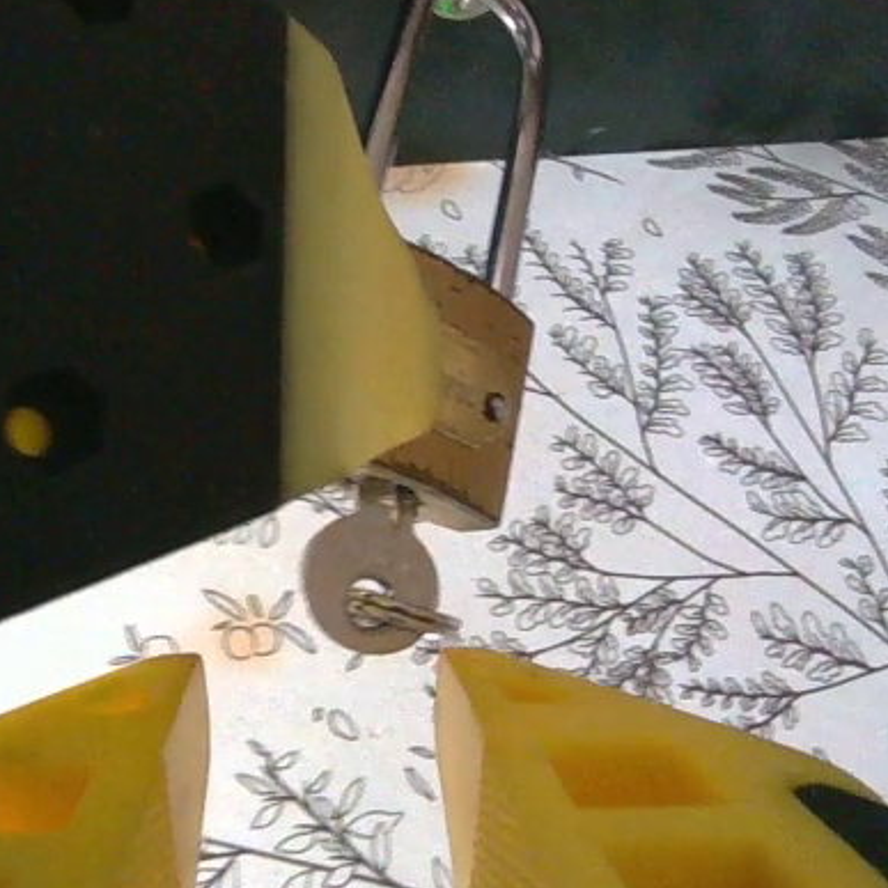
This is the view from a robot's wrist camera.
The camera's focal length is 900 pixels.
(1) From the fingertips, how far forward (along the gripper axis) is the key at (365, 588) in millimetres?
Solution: around 5 mm
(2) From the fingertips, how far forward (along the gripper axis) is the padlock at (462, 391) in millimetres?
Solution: around 18 mm
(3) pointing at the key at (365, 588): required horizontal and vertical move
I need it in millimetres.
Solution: right: 5 mm; up: 10 mm
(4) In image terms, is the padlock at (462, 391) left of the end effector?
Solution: no
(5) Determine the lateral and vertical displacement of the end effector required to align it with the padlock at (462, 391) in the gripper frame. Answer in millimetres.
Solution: right: 15 mm; up: 27 mm
